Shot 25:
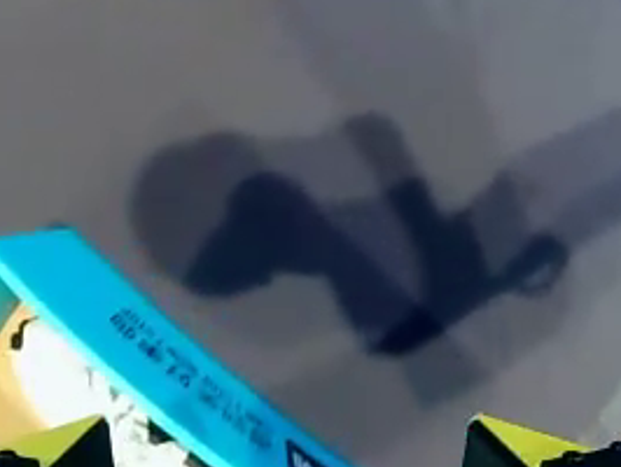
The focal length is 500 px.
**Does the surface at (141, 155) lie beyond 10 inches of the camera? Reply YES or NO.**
YES

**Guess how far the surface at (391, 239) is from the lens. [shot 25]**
15.5 inches

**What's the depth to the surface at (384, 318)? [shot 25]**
15.6 inches

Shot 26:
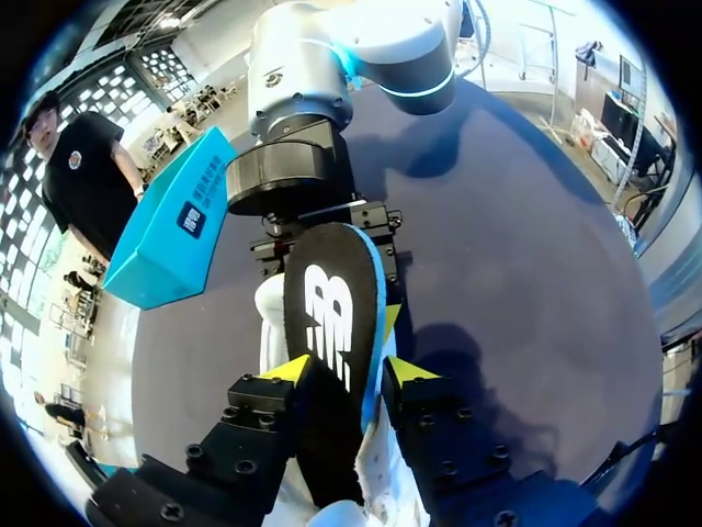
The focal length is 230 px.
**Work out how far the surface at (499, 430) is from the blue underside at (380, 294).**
7.1 inches

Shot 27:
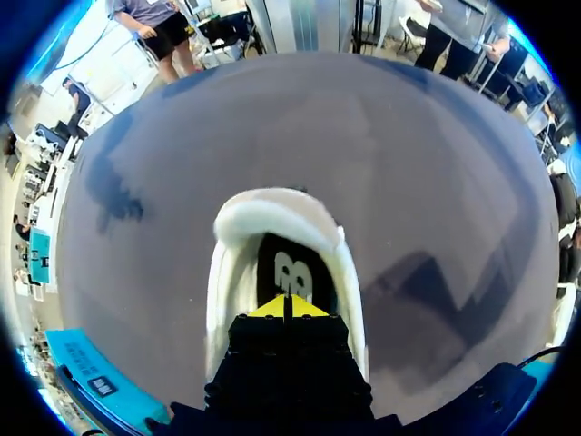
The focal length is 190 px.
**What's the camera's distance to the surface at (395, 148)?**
7.5 inches

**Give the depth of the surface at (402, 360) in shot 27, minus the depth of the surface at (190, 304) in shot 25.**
-9.5 inches

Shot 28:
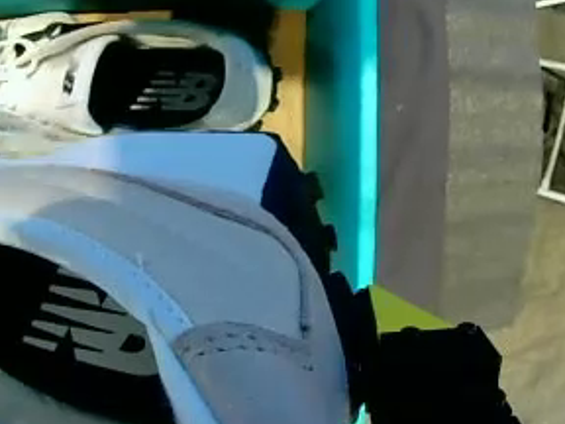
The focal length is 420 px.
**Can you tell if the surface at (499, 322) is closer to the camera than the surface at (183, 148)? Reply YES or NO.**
NO

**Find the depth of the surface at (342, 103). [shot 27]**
8.4 inches

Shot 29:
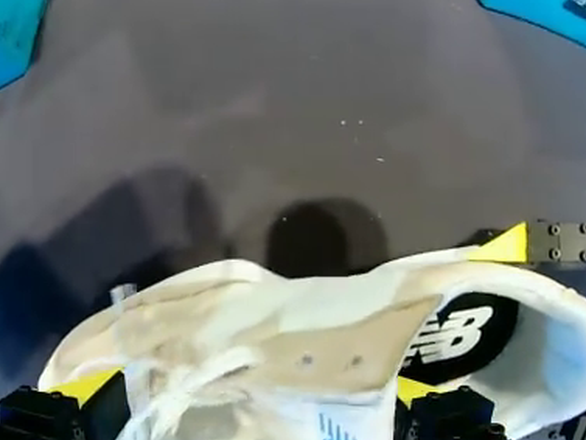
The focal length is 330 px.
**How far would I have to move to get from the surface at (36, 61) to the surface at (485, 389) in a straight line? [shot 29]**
15.9 inches

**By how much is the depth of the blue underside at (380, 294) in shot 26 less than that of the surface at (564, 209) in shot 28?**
49.3 inches

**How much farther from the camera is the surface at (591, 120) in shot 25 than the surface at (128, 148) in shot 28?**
11.7 inches

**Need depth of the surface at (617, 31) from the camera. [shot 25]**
15.9 inches

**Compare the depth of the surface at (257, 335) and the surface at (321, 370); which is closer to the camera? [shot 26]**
the surface at (321, 370)

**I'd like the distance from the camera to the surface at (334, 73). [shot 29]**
7.9 inches

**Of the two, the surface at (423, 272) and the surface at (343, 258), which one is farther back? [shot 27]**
the surface at (423, 272)

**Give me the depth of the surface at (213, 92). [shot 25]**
14.6 inches

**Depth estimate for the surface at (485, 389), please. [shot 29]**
5.3 inches

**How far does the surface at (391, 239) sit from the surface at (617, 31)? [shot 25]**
12.9 inches

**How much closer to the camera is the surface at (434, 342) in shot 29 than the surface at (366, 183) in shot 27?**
1.5 inches

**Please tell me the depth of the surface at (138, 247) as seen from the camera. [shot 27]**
8.2 inches

